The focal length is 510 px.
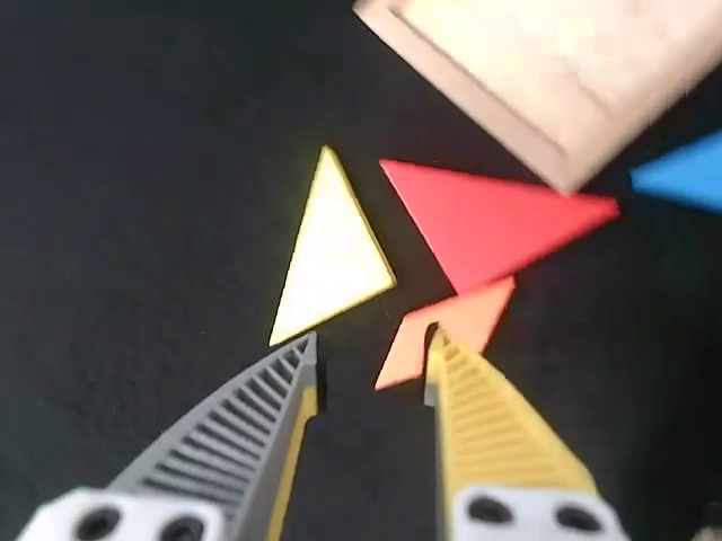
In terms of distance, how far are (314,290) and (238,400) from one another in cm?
14.8

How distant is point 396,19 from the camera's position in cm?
22.0

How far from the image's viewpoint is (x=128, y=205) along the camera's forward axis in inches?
11.15

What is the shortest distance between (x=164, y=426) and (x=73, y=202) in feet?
0.453

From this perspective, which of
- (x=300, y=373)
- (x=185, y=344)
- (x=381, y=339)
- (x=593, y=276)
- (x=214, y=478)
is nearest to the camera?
(x=214, y=478)

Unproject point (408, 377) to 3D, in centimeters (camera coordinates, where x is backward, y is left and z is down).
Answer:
(-23.3, -2.7, 5.1)

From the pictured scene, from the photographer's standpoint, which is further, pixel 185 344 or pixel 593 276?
pixel 185 344

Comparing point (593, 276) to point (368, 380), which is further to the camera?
point (368, 380)

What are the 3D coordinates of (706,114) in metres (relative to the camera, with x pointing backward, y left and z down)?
(-0.188, -0.131, -0.055)

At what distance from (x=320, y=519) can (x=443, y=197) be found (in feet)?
0.555

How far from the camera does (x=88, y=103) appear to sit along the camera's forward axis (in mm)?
288

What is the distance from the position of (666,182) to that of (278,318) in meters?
0.175

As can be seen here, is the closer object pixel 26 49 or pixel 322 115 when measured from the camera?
pixel 322 115

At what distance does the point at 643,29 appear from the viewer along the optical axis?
19.1cm

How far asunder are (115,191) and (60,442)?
0.160 m

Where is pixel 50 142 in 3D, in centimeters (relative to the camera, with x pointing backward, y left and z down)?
(-30.0, 17.4, -7.1)

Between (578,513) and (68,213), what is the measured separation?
1.002 ft

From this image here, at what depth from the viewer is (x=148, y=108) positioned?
0.274m

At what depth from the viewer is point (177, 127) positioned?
0.878ft

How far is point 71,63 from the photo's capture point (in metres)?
0.291

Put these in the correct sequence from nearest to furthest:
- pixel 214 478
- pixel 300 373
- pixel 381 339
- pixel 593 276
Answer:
pixel 214 478, pixel 300 373, pixel 593 276, pixel 381 339

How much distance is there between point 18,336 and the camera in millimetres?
319

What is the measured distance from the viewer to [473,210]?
21.7cm
